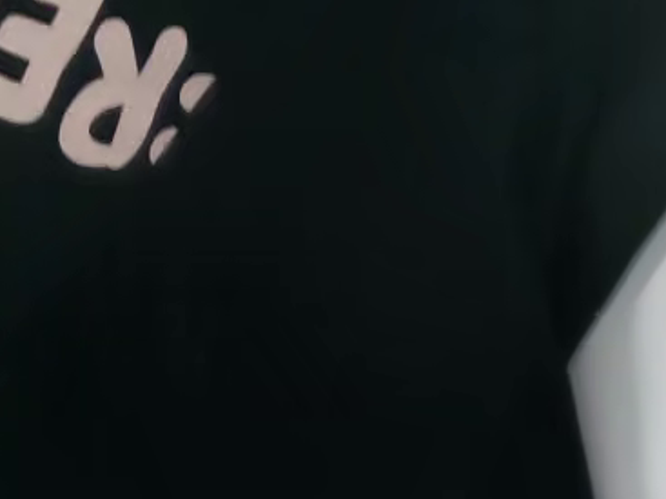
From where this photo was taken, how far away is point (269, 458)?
283 millimetres
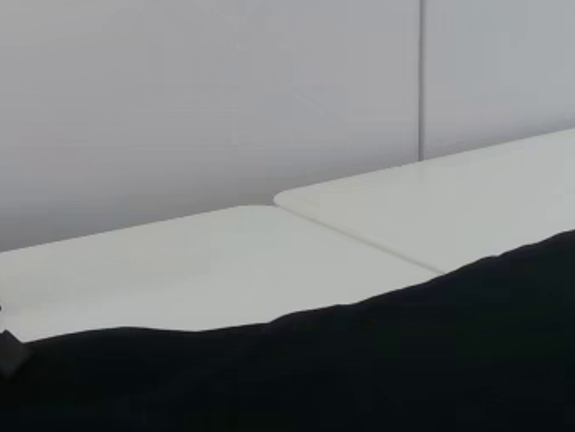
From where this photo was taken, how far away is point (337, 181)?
898 millimetres
